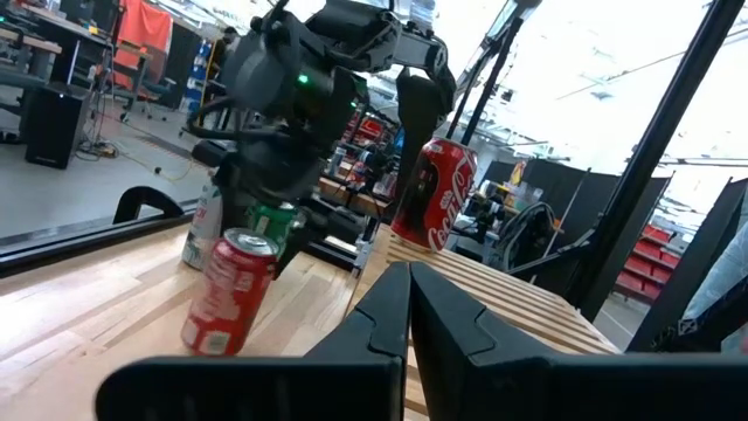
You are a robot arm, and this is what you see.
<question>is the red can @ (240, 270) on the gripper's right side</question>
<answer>no</answer>
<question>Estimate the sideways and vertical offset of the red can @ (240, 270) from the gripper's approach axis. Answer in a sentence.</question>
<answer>In the gripper frame, pointing the fingers straight at the red can @ (240, 270) calls for a shift of 14.8 centimetres to the left and 12.8 centimetres down.</answer>
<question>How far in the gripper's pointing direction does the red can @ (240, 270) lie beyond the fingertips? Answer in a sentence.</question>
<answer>The red can @ (240, 270) lies ahead of the gripper tips, along the gripper axis, by 24.0 centimetres.</answer>
